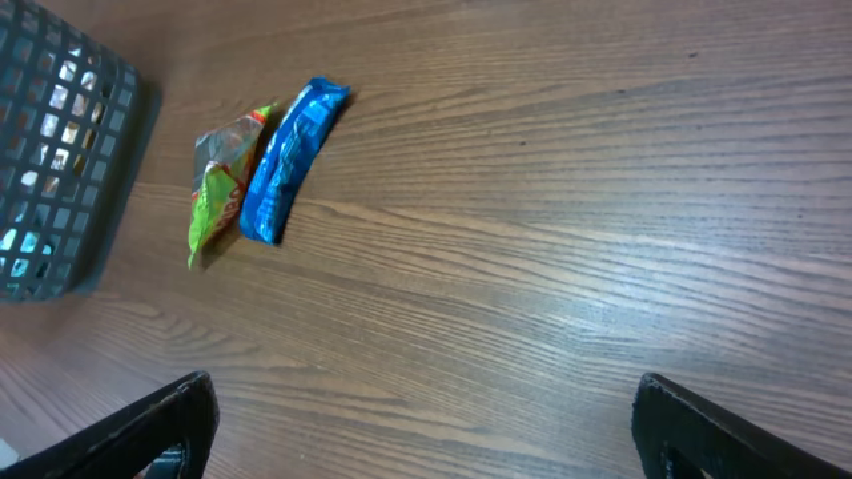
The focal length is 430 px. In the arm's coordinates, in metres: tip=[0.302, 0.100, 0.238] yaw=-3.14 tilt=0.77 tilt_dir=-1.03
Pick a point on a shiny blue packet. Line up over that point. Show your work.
Shiny blue packet: pixel (300, 135)
Spot straight below the gripper: (573, 351)
Offset right in the image ≈ -0.258 m
Offset up in the image ≈ 0.212 m
Image right, in the arm's axes = (cos(yaw), sin(yaw)) = (cos(-3.14), sin(-3.14)) = (-1.000, -0.002)
Image up, in the arm's axes = (-sin(yaw), cos(yaw)) = (0.002, -1.000)
Move = offset right · image right + offset up · image up = -0.258 · (-1.000, -0.002) + 0.212 · (0.002, -1.000) = (0.258, -0.211) m
Goal = tip + move = (0.302, 0.100) + (0.258, -0.211) = (0.560, -0.111) m
Length of the move = √(0.258² + (-0.211)²) = 0.333 m
Already lined up (within 0.02 m)? 0.333 ≥ 0.02, so no
